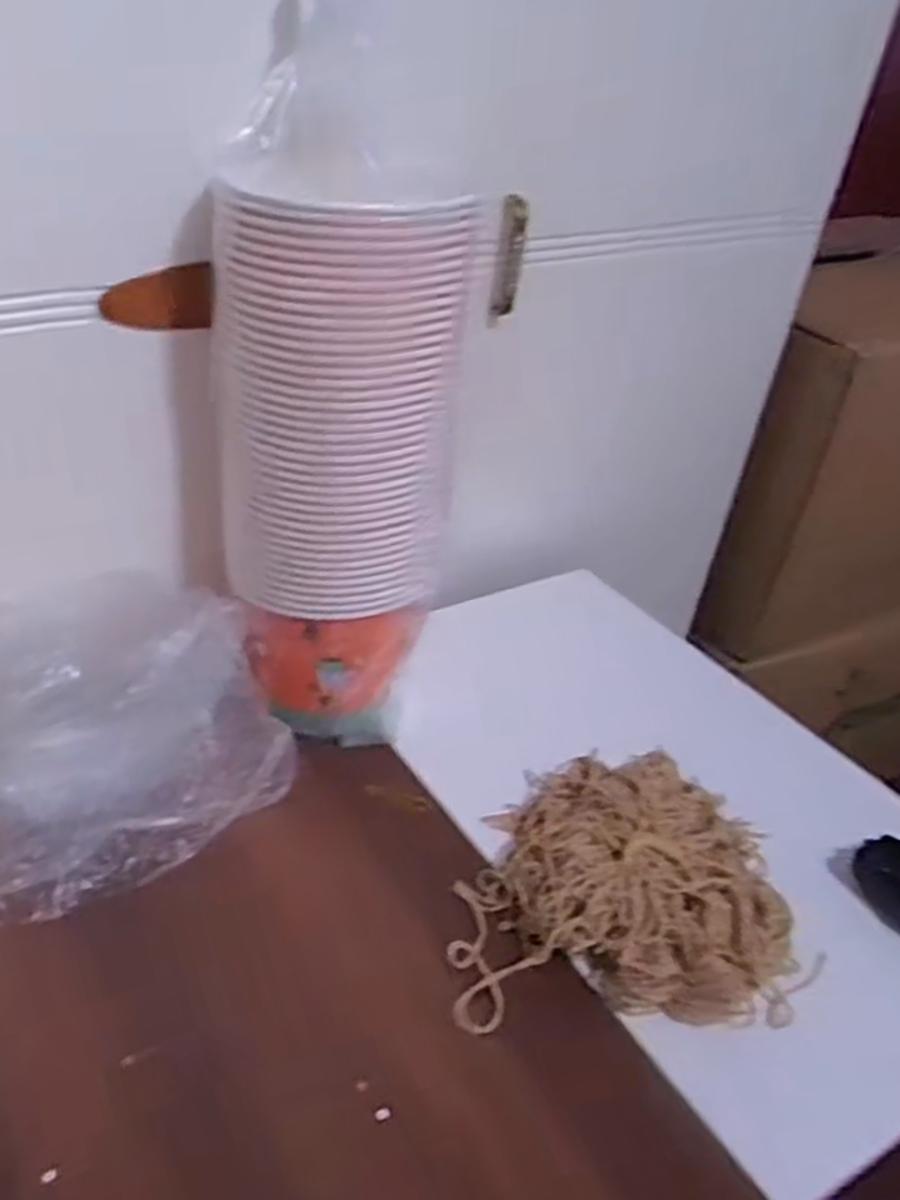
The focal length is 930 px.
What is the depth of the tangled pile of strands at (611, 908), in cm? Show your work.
Endpoints: (446, 957), (820, 959)
Actual span ≈ 25.9 cm
Span in the image = sqrt((820 - 446)^2 + (959 - 957)^2) = 374 px
Distance from the camera = focal length * actual span / span in the image = 930 * 25.9 / 374 = 64.4 cm
